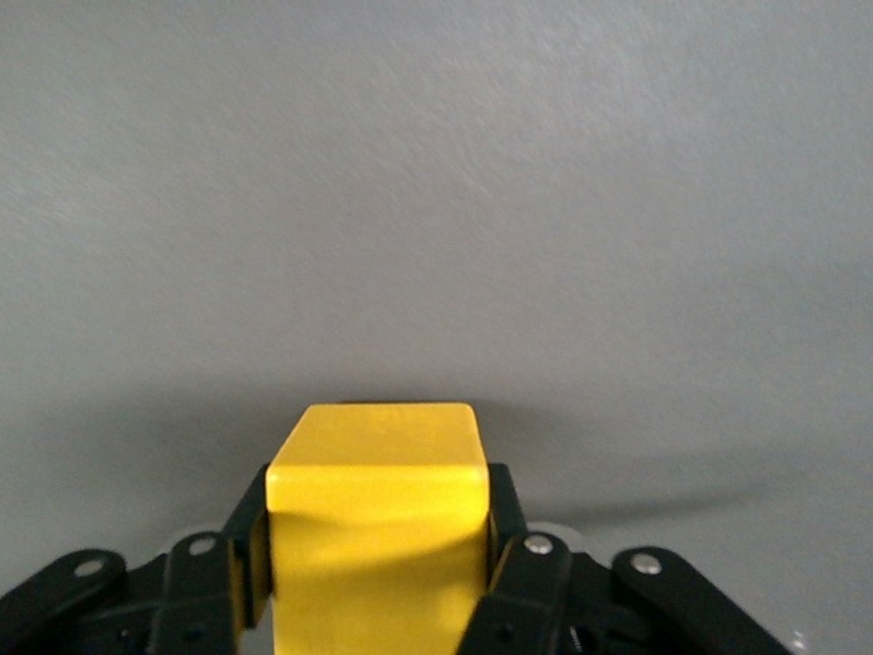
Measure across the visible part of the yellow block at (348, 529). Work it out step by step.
Actual size ≈ 4.8 cm
Edges: (271, 529), (485, 529)
Apparent size = 485 - 271 = 214 px
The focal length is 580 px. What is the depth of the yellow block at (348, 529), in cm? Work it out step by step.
Distance from the camera = focal length * actual size / apparent size = 580 * 4.8 / 214 = 13.0 cm
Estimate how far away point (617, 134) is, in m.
0.18
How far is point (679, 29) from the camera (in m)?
0.18
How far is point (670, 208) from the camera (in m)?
0.18
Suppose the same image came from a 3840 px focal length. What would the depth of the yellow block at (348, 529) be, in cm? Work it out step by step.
Distance from the camera = focal length * actual size / apparent size = 3840 * 4.8 / 214 = 86.1 cm
